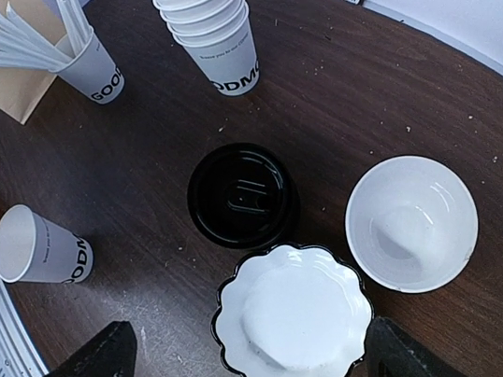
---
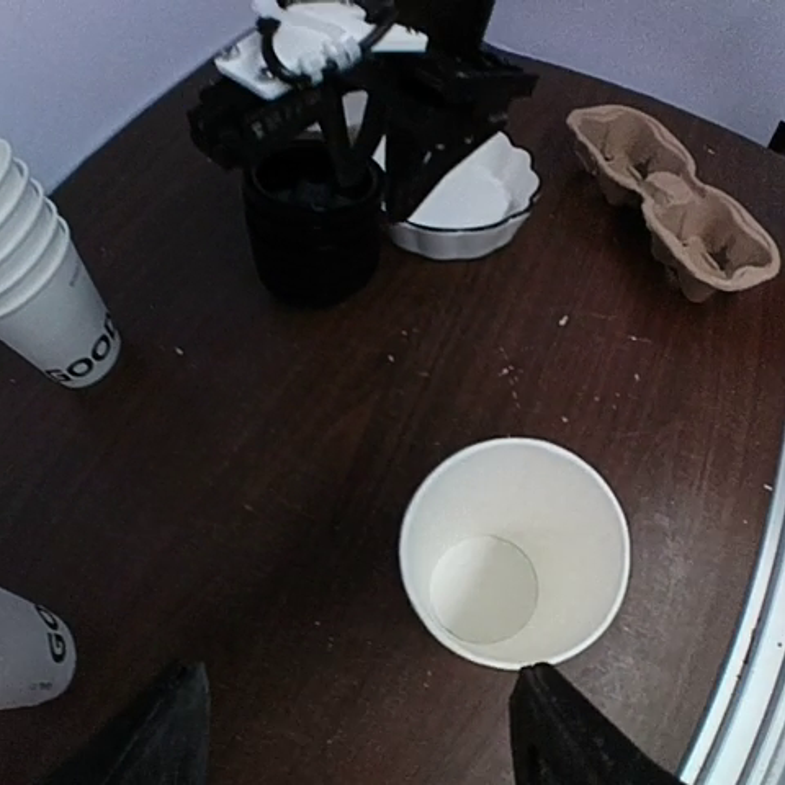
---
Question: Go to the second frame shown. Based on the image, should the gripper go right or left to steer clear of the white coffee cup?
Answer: left

